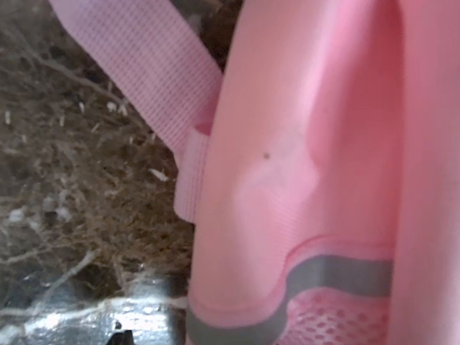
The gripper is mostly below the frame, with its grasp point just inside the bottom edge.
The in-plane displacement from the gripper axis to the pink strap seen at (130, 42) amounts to 18 millimeters to the left and 85 millimeters up.
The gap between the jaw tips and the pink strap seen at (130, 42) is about 92 millimeters.
